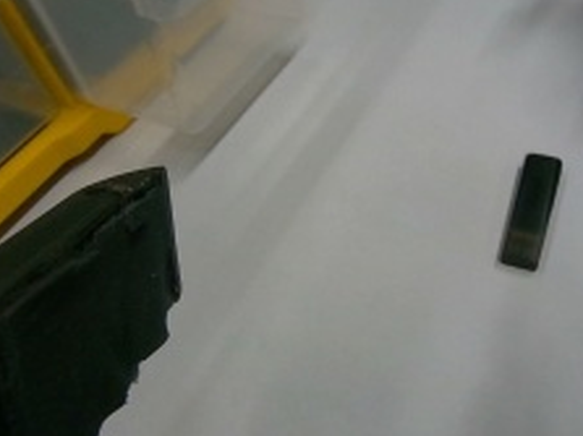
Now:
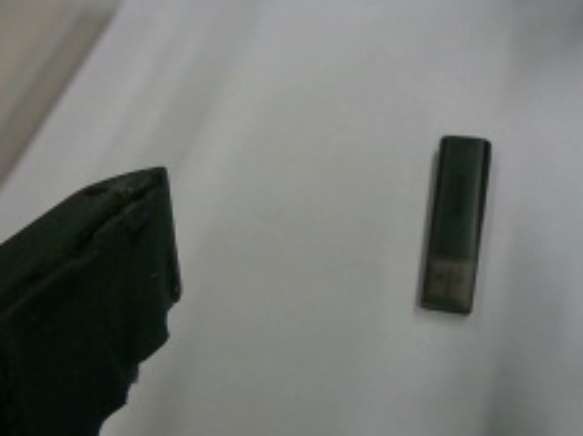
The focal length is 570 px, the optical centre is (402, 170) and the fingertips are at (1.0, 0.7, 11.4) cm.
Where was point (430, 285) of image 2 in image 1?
[508, 247]
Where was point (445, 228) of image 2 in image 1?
[523, 211]
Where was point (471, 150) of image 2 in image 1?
[547, 164]
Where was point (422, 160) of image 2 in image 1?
[509, 169]
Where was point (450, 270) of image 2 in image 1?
[524, 238]
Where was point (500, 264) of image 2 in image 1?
[561, 245]
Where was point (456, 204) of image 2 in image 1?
[533, 197]
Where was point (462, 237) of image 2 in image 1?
[535, 218]
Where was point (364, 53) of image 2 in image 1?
[472, 97]
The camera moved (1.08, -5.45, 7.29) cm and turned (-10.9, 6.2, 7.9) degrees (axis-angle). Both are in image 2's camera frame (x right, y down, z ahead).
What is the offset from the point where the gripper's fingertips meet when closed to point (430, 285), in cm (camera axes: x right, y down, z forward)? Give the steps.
Same point in image 1: (508, 247)
Lens distortion: small
With the camera's turn undone = (508, 247) rotated by (10.9, -6.2, -7.9) degrees = (447, 127)
Shift in y = 127 - 285 = -158 px
Pixels from centre = 127 - 170 = -43 px
Depth = (focal length * move down - pixels from centre * move ahead) / shift = (570 * (-5.45) - (-43) * 7.29) / (-158) = (-3106.5 - (-313.47)) / (-158) = -2793.03 / (-158) = 17.7 cm
Right of the camera = (x - centre x) * depth / focal length = (430 - 402) * 17.7 / 570 = 0.9 cm
Down from the camera = (y - centre y) * depth / focal length = (285 - 170) * 17.7 / 570 = 3.6 cm
Offset = (right, down, depth) - fingertips = (0.9, 3.6, 17.7) - (1.0, 0.7, 11.4) = (-0.1, 2.9, 6.3) cm
Between the fingers? no
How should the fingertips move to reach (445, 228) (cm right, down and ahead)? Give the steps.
Same point in image 1: (523, 211)
Lens distortion: small
With the camera's turn undone = (523, 211) rotated by (10.9, -6.2, -7.9) degrees = (457, 90)
Shift in y = 90 - 228 = -138 px
Pixels from centre = 90 - 170 = -80 px
Depth = (focal length * move down - pixels from centre * move ahead) / shift = (570 * (-5.45) - (-80) * 7.29) / (-138) = (-3106.5 - (-583.2)) / (-138) = -2523.3 / (-138) = 18.3 cm
Right of the camera = (x - centre x) * depth / focal length = (445 - 402) * 18.3 / 570 = 1.4 cm
Down from the camera = (y - centre y) * depth / focal length = (228 - 170) * 18.3 / 570 = 1.9 cm
Offset = (right, down, depth) - fingertips = (1.4, 1.9, 18.3) - (1.0, 0.7, 11.4) = (0.4, 1.2, 6.9) cm
Between the fingers? no
